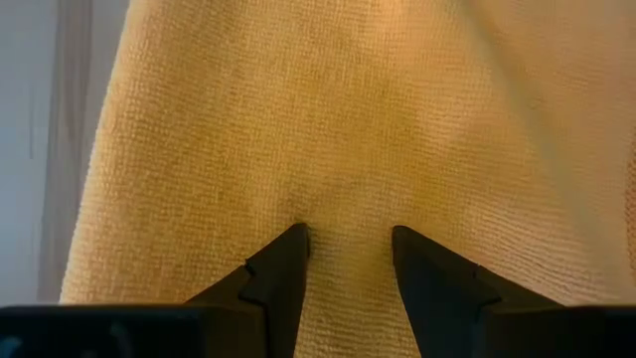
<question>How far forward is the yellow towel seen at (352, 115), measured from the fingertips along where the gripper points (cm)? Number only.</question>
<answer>1.4</answer>
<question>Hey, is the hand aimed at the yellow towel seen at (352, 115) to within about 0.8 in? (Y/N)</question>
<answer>N</answer>
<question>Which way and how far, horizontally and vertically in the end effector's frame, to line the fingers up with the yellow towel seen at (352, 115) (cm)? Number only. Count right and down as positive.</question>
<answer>[0.1, -3.9]</answer>
